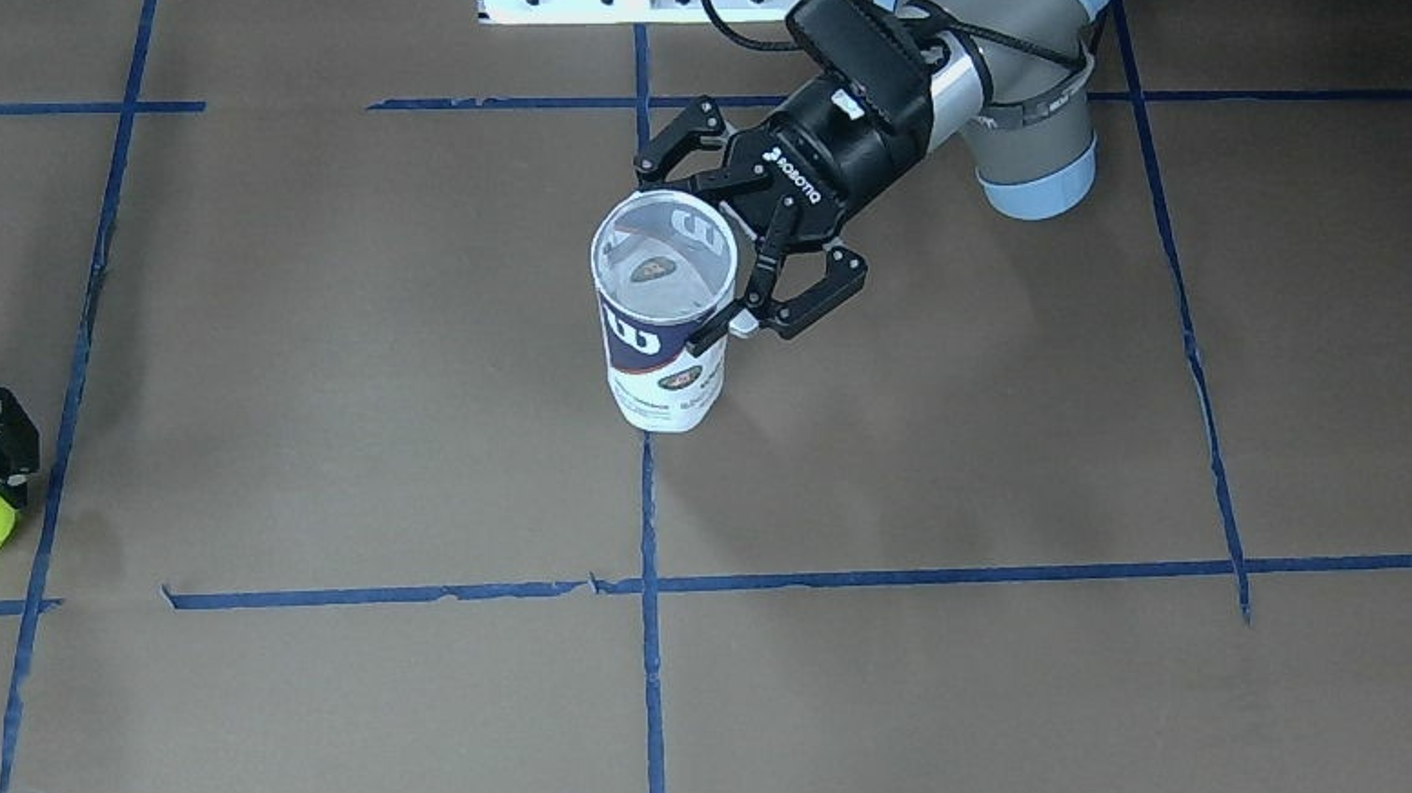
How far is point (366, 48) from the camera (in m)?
1.008
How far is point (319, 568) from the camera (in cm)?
83.1
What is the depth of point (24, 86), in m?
0.973
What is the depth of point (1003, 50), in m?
0.698
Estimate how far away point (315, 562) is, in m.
0.832
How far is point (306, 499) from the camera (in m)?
0.849
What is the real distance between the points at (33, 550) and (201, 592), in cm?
11.5
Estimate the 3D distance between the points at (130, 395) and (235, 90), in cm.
26.6
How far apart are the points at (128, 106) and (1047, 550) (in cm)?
76.6
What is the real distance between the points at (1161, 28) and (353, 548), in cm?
77.4
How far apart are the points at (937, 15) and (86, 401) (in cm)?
62.7
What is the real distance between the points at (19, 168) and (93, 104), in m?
0.074
